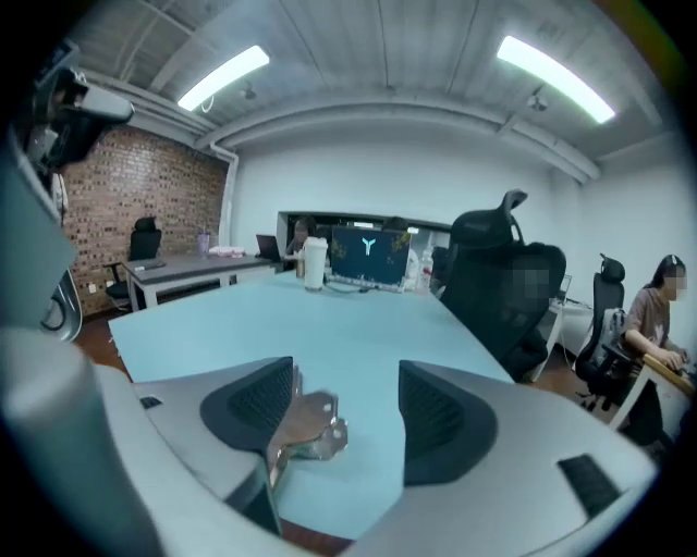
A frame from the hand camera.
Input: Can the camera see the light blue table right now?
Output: Yep
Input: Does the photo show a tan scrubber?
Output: Nope
